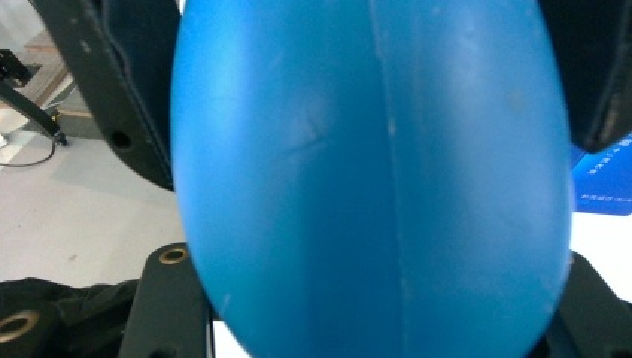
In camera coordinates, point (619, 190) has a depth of 28 cm.
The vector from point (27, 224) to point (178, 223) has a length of 51 cm.
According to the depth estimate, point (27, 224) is 109 cm from the camera.
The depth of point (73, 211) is 112 cm.
